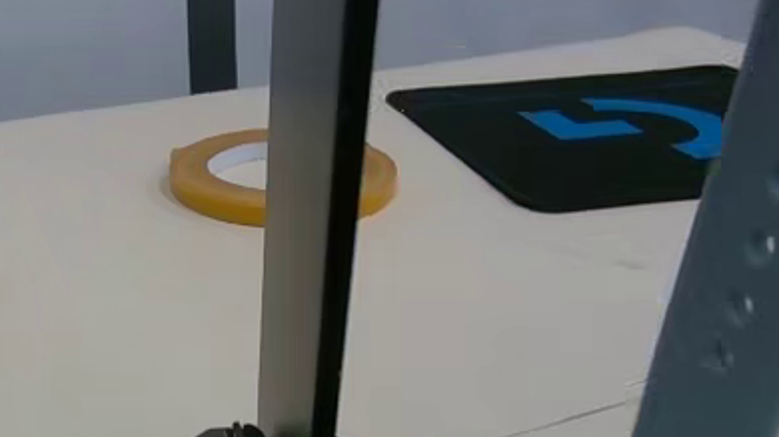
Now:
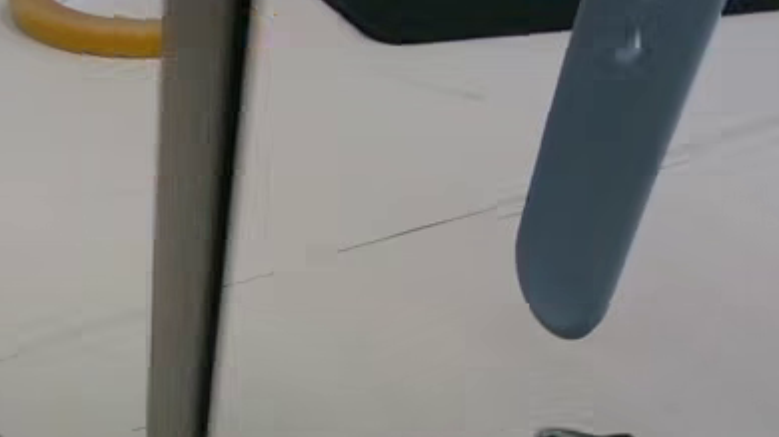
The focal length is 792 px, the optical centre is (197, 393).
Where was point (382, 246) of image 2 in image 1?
[535, 434]
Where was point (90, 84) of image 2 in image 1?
[244, 256]
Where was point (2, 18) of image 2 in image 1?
[164, 191]
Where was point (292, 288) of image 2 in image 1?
out of view
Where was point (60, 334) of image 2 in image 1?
out of view
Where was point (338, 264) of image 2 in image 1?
out of view
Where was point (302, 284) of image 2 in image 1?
out of view
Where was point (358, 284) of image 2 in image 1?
out of view
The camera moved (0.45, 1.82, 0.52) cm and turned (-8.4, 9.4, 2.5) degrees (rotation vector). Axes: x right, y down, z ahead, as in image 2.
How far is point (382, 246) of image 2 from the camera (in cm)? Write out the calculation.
Same point in image 1: (535, 434)
Lens distortion: small
With the camera's turn undone = (535, 434) rotated by (8.4, -9.4, -2.5) degrees = (390, 307)
Shift in y = 307 - 246 = 61 px
Pixels from centre = 307 - 393 = -86 px
Depth = (focal length * move down - pixels from centre * move ahead) / shift = (792 * 1.82 - (-86) * 0.52) / 61 = (1441.44 - (-44.72)) / 61 = 1486.16 / 61 = 24.4 cm
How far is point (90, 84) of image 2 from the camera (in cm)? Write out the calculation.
Same point in image 1: (244, 256)
Lens distortion: small
With the camera's turn undone = (244, 256) rotated by (8.4, -9.4, -2.5) degrees = (104, 132)
Shift in y = 132 - 84 = 48 px
Pixels from centre = 132 - 393 = -261 px
Depth = (focal length * move down - pixels from centre * move ahead) / shift = (792 * 1.82 - (-261) * 0.52) / 48 = (1441.44 - (-135.72)) / 48 = 1577.16 / 48 = 32.9 cm
